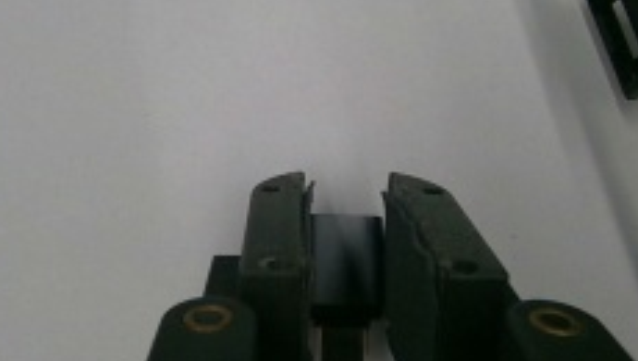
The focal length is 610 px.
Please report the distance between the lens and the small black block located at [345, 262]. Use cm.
9.1

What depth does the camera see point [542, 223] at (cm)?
11.7

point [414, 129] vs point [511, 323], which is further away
point [414, 129]

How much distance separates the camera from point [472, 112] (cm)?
12.3

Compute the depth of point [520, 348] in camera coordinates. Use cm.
6.3

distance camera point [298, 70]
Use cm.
12.3

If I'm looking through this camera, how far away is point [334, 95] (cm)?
12.2

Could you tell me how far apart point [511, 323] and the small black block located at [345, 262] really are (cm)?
3.0

